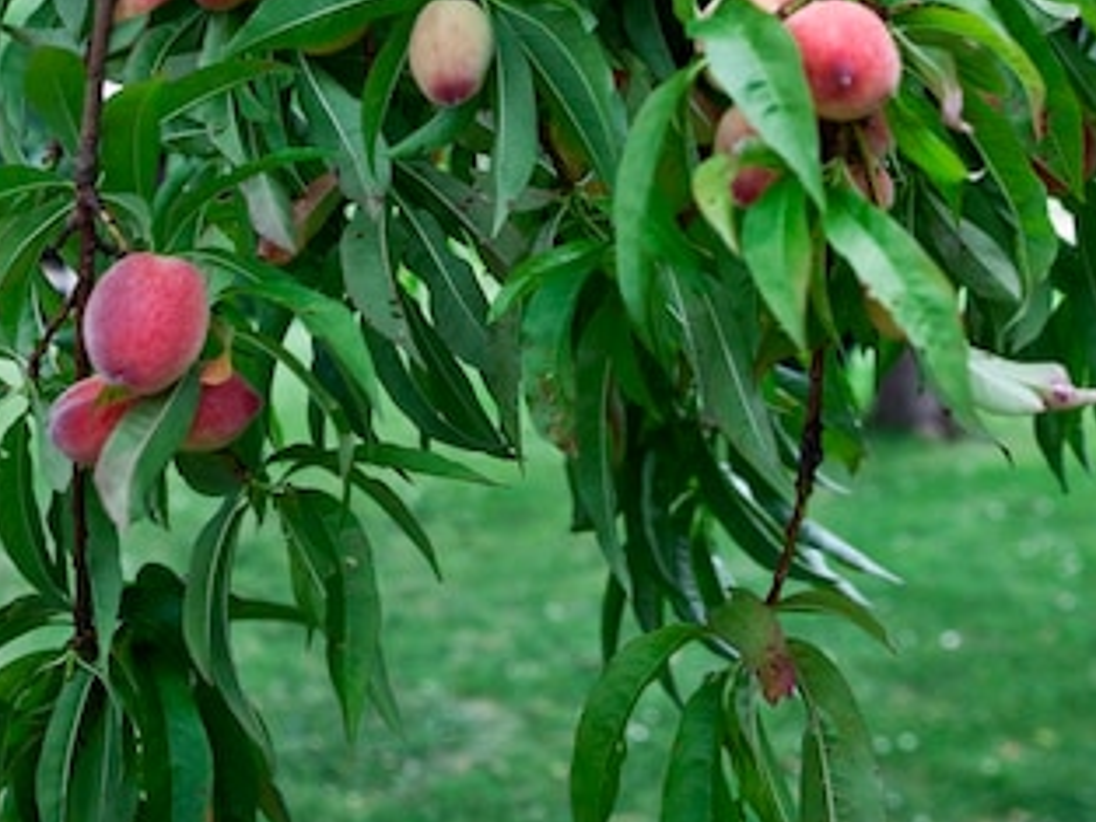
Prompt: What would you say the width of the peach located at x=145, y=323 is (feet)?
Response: Around 0.2 ft

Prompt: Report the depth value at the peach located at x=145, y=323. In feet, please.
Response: Around 5.2 ft

